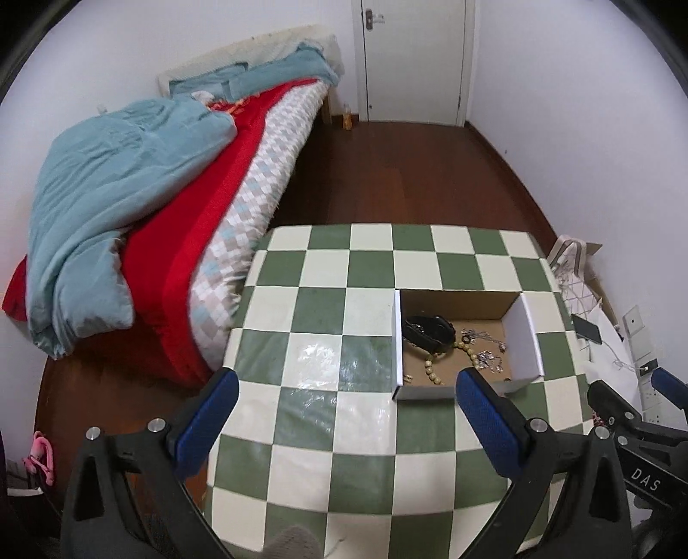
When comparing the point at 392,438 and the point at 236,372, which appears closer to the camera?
the point at 392,438

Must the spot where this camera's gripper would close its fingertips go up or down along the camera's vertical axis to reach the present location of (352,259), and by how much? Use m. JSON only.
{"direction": "up", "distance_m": 0.090}

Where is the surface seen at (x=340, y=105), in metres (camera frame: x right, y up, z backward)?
(-0.050, 1.565, -1.810)

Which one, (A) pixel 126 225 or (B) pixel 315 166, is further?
(B) pixel 315 166

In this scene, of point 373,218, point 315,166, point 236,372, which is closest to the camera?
point 236,372

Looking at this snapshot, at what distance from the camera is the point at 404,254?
1.461 feet

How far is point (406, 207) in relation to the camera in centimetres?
121.7

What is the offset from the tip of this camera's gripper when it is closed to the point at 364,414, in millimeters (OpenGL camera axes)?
(23, -118, -173)

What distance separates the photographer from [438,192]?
4.209 feet

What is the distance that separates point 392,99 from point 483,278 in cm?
208.3

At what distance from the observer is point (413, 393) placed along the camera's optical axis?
278 millimetres

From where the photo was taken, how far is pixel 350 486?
25.1 centimetres

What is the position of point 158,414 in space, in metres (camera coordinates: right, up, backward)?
(-0.681, -0.444, -0.697)

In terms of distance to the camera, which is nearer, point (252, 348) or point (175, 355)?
point (252, 348)

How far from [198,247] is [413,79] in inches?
84.76

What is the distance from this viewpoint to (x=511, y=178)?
52.07 inches

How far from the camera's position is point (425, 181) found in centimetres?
134.7

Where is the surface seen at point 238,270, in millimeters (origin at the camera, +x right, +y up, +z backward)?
(-207, 42, -479)

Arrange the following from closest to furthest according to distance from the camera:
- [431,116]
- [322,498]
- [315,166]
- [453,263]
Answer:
[322,498]
[453,263]
[315,166]
[431,116]

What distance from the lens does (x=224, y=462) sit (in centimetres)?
26.7

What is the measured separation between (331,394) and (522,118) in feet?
5.584

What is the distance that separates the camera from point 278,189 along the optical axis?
0.652 metres

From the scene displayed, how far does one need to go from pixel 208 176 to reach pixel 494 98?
187.9 cm

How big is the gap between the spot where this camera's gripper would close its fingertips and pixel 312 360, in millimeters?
231

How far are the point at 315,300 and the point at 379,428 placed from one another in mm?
210

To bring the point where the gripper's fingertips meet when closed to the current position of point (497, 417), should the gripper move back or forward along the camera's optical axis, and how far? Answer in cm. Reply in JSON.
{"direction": "back", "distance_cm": 5.7}

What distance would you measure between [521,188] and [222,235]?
1.566 m
